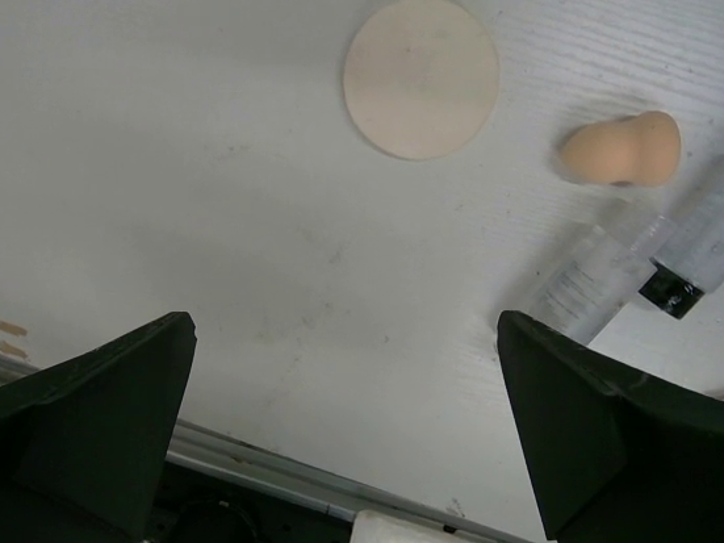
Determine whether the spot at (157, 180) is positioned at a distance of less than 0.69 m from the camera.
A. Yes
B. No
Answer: A. Yes
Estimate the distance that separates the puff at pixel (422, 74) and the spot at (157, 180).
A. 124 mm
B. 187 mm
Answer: B. 187 mm
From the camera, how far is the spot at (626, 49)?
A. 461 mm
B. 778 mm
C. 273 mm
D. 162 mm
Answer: C. 273 mm
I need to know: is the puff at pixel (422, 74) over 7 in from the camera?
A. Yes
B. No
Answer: A. Yes
